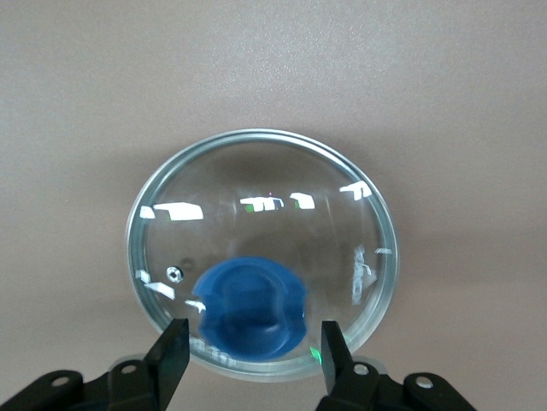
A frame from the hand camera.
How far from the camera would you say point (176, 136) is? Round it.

about 20 cm

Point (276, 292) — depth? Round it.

about 19 cm

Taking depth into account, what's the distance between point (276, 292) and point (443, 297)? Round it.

about 12 cm

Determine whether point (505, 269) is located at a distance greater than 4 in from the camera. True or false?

true

